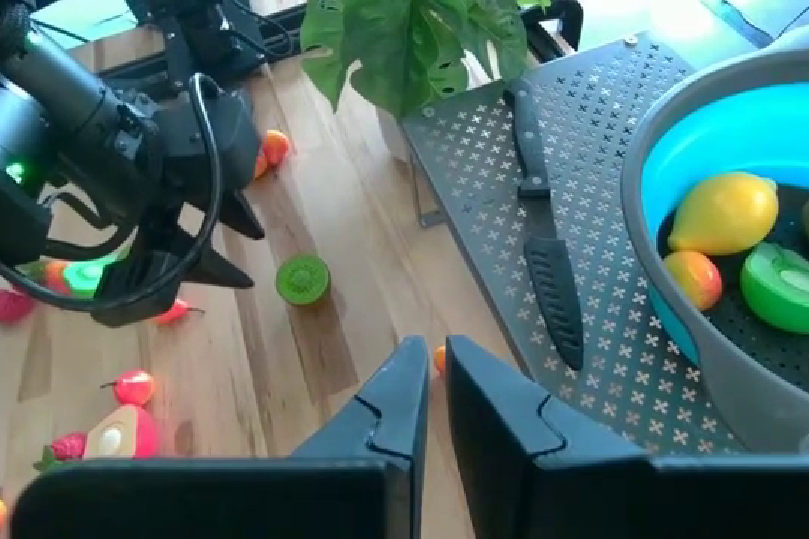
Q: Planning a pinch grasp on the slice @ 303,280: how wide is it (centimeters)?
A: About 5.0 centimeters
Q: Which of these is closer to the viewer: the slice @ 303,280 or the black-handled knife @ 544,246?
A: The black-handled knife
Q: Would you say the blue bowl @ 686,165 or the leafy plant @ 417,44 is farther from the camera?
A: The leafy plant
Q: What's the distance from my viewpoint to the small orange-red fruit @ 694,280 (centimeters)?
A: About 24.1 centimeters
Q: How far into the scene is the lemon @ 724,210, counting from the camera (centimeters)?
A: About 24.8 centimeters
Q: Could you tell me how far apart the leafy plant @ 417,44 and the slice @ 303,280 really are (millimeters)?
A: About 213 millimeters
